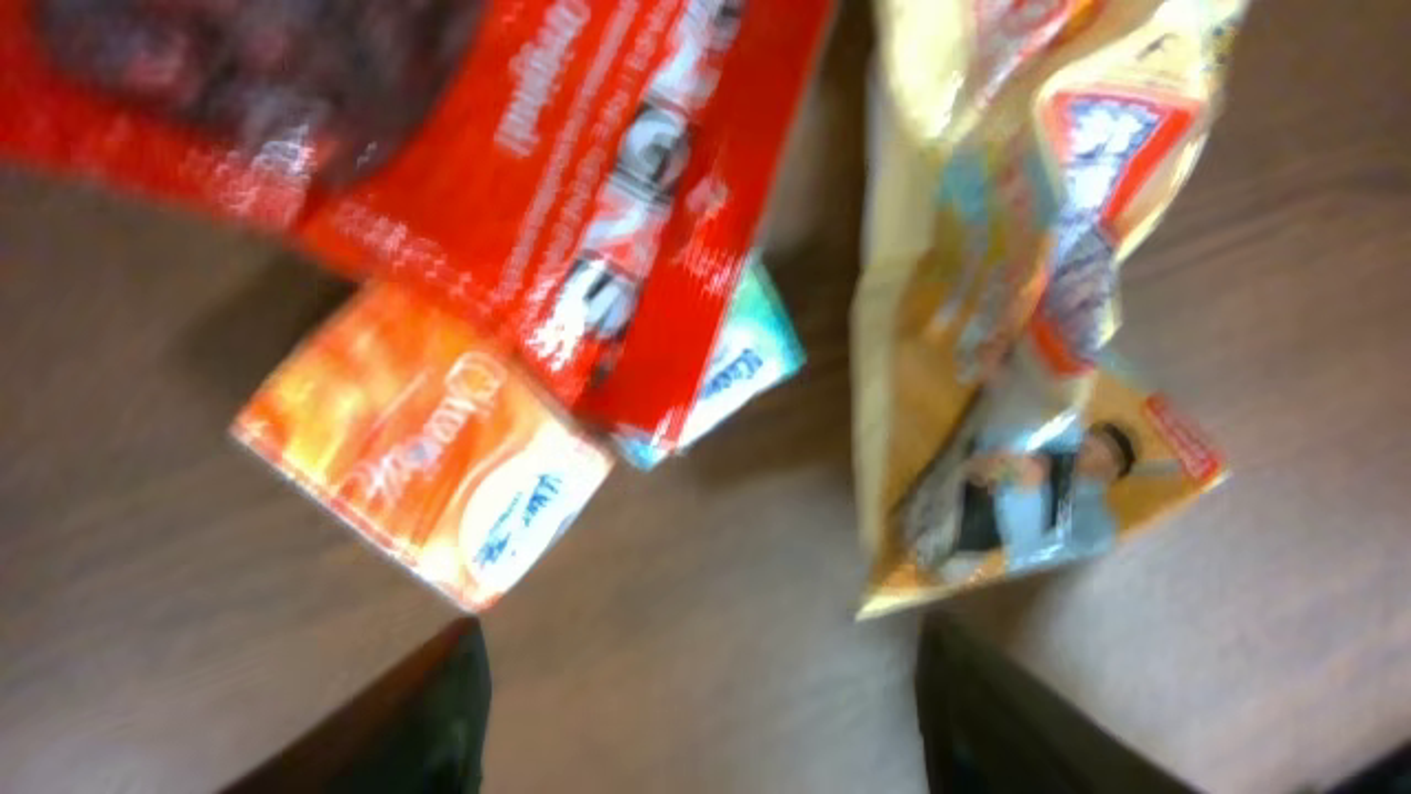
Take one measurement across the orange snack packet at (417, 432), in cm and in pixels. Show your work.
True size ≈ 7.5 cm
Edges: (305, 345), (554, 539)
Size in pixels = √((554 - 305)² + (539 - 345)²) = 316 px
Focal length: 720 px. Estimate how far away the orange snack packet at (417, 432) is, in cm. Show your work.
Depth = focal length · true size / size in pixels = 720 · 7.5 / 316 = 17.1 cm
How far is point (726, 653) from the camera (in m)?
0.243
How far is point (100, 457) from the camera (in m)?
0.173
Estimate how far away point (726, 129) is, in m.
0.158
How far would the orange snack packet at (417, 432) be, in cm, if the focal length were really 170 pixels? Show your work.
Depth = focal length · true size / size in pixels = 170 · 7.5 / 316 = 4.0 cm
